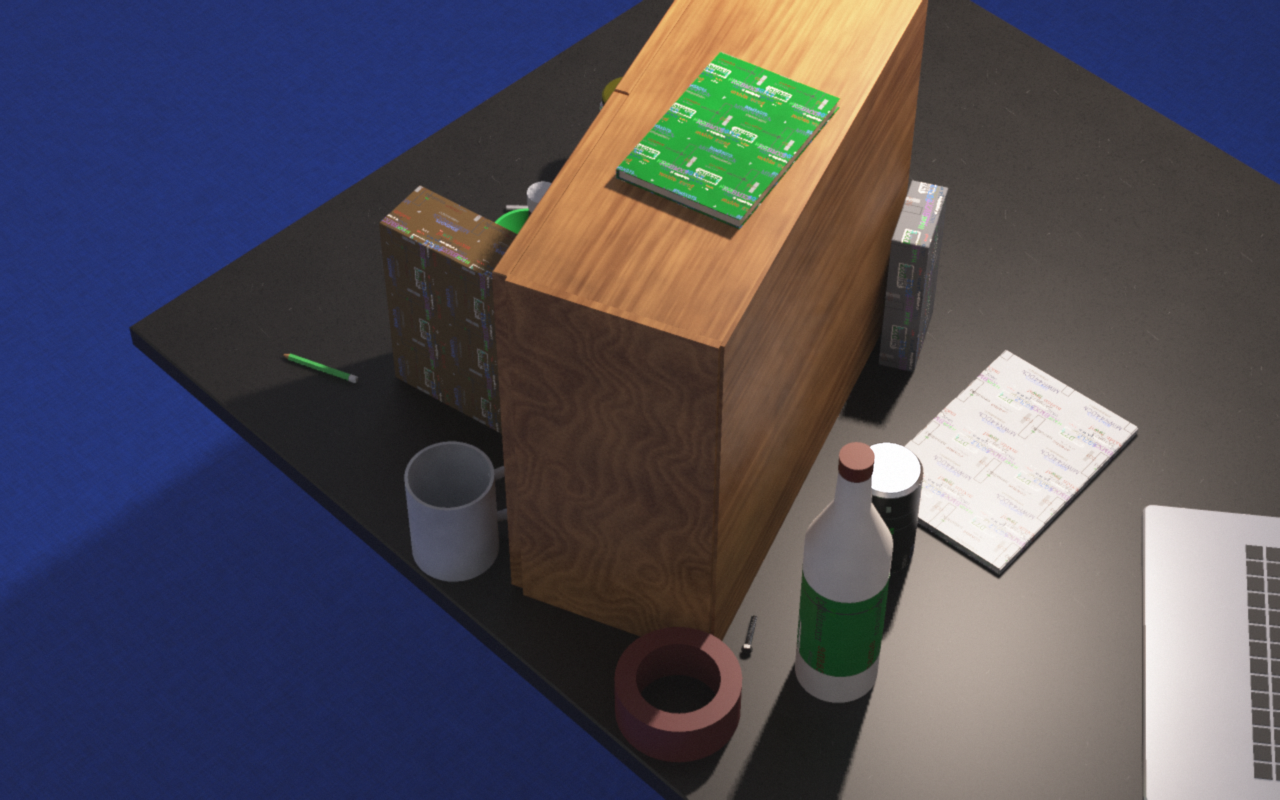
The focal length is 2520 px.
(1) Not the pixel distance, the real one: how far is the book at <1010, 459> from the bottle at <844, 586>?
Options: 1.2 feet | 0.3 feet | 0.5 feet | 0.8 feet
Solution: 1.2 feet
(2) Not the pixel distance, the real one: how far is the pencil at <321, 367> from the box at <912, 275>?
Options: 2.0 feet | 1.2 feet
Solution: 2.0 feet
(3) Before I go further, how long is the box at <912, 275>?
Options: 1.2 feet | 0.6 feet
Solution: 0.6 feet
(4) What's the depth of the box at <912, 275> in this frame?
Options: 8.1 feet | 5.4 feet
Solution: 8.1 feet
